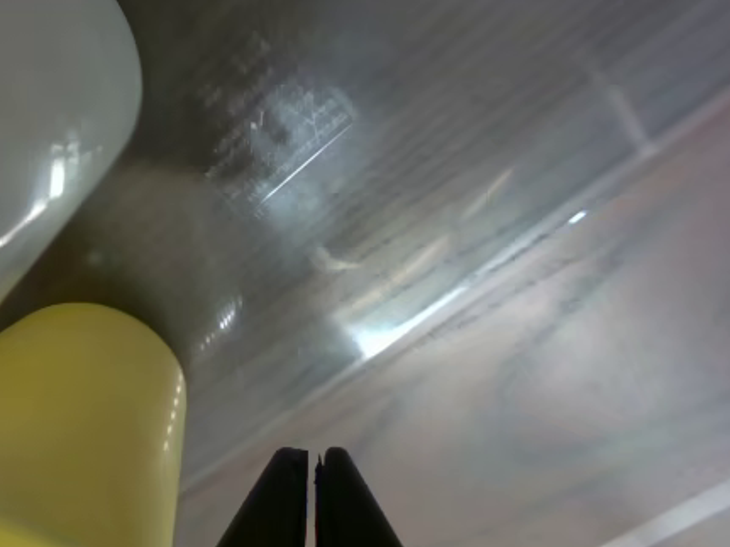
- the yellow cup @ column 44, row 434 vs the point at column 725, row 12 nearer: the yellow cup @ column 44, row 434
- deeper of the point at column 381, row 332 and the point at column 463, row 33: the point at column 381, row 332
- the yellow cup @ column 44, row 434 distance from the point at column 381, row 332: 98 mm
